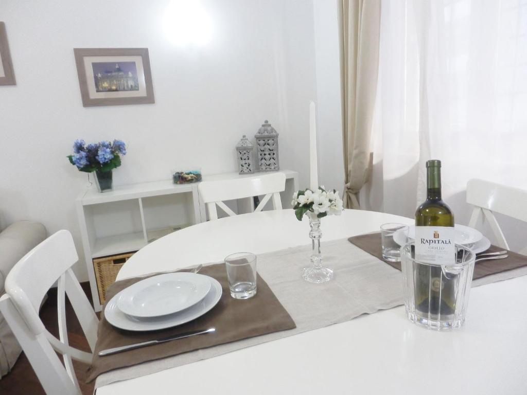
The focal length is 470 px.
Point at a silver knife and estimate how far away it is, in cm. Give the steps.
Pixel: (153, 342)
Endpoints: (98, 354), (215, 328)
Size in the image = sqrt((215 - 98)**2 + (354 - 328)**2) = 120 px
Real size ~ 23.4 cm
Depth = focal length * real size / size in the image = 470 * 23.4 / 120 = 91.7 cm
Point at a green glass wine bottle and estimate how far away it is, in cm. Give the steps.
Pixel: (434, 248)
Endpoints: (434, 159), (434, 317)
Size in the image = 317 - 159 = 158 px
Real size ~ 30.7 cm
Depth = focal length * real size / size in the image = 470 * 30.7 / 158 = 91.3 cm
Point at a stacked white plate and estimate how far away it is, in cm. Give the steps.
Pixel: (163, 301)
Endpoints: (104, 315), (220, 287)
Size in the image = sqrt((220 - 104)**2 + (315 - 287)**2) = 119 px
Real size ~ 27.0 cm
Depth = focal length * real size / size in the image = 470 * 27.0 / 119 = 106.6 cm
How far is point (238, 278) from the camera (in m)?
1.112
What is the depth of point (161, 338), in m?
0.953
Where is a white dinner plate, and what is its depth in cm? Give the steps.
Pixel: (162, 320)
Endpoints: (106, 320), (218, 301)
Size in the image = sqrt((218 - 106)**2 + (320 - 301)**2) = 114 px
Real size ~ 24.2 cm
Depth = focal length * real size / size in the image = 470 * 24.2 / 114 = 99.8 cm
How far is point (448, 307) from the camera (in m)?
0.926
